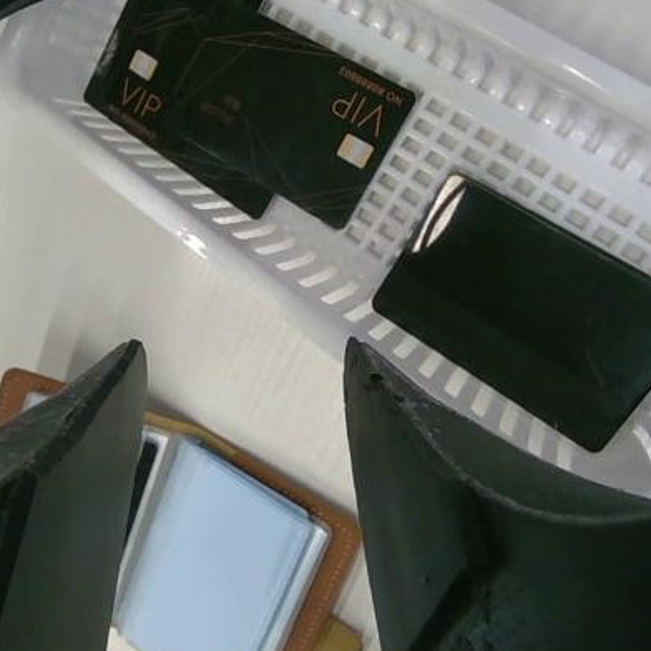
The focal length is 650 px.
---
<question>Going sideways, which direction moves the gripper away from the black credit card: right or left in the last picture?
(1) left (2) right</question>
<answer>(1)</answer>
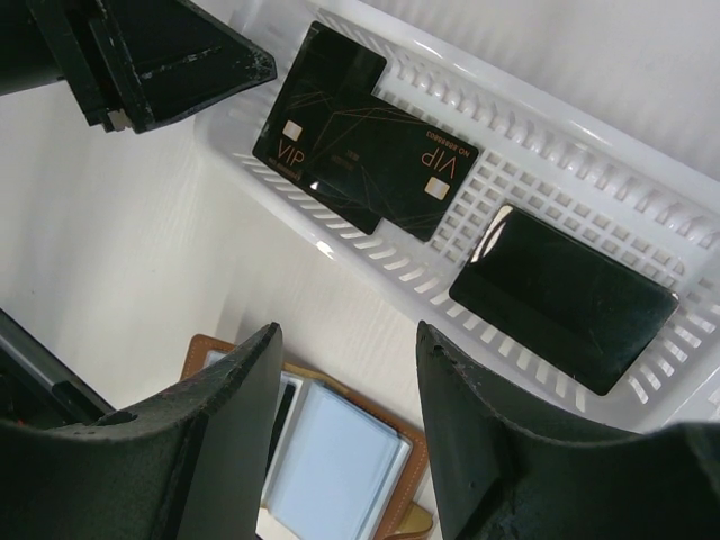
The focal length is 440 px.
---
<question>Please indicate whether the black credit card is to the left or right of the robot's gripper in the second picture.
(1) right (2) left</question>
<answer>(1)</answer>
